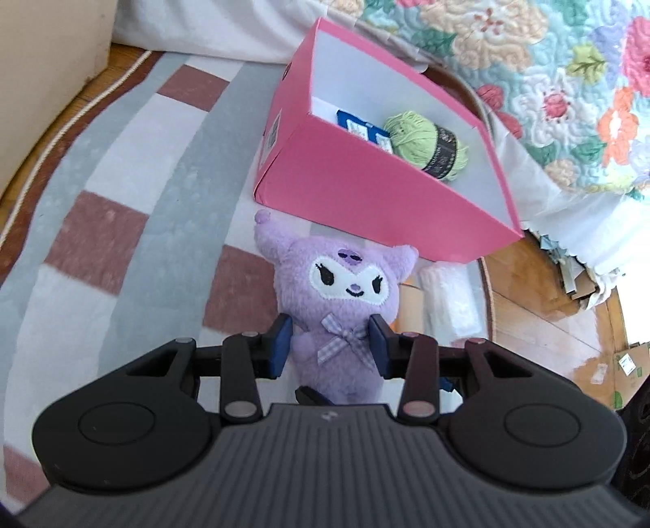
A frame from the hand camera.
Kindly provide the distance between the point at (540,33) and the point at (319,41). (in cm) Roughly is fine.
30
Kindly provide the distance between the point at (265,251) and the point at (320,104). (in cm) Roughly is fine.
28
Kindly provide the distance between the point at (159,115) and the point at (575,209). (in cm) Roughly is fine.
80
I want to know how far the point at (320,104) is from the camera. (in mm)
371
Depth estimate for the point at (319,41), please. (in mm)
297
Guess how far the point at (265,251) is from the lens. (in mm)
166
